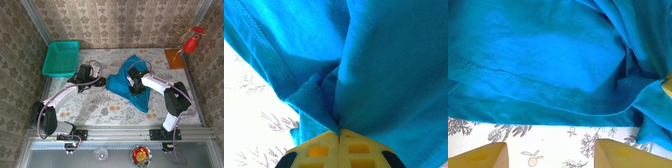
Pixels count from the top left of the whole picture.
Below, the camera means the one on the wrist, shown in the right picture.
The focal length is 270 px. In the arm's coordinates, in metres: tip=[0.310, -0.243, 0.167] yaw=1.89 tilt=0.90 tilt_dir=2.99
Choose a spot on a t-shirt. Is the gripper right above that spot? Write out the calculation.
T-shirt: at (530, 19)
Going straight down, the gripper lands at: (460, 149)
Gap right in the picture ≈ 0.041 m
Gap up in the picture ≈ 0.104 m
Picture right, in the arm's axes = (cos(yaw), sin(yaw)) = (cos(1.89), sin(1.89)) = (-0.314, 0.949)
Picture up, in the arm's axes = (-sin(yaw), cos(yaw)) = (-0.949, -0.314)
Move = gap right × picture right + gap up × picture up = 0.041 × (-0.314, 0.949) + 0.104 × (-0.949, -0.314) = (-0.112, 0.006) m
Target = tip + move = (0.310, -0.243) + (-0.112, 0.006) = (0.198, -0.237) m
Length of the move = √((-0.112)² + 0.006²) = 0.112 m
Lined up (within 0.02 m)? 0.112 ≥ 0.02, so no
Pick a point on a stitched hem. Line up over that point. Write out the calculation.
Stitched hem: at (502, 74)
Going straight down, the gripper lands at: (460, 149)
Gap right in the picture ≈ 0.026 m
Gap up in the picture ≈ 0.060 m
Picture right, in the arm's axes = (cos(yaw), sin(yaw)) = (cos(1.89), sin(1.89)) = (-0.314, 0.949)
Picture up, in the arm's axes = (-sin(yaw), cos(yaw)) = (-0.949, -0.314)
Move = gap right × picture right + gap up × picture up = 0.026 × (-0.314, 0.949) + 0.060 × (-0.949, -0.314) = (-0.065, 0.006) m
Target = tip + move = (0.310, -0.243) + (-0.065, 0.006) = (0.245, -0.237) m
Length of the move = √((-0.065)² + 0.006²) = 0.065 m
Already lined up (within 0.02 m)? 0.065 ≥ 0.02, so no
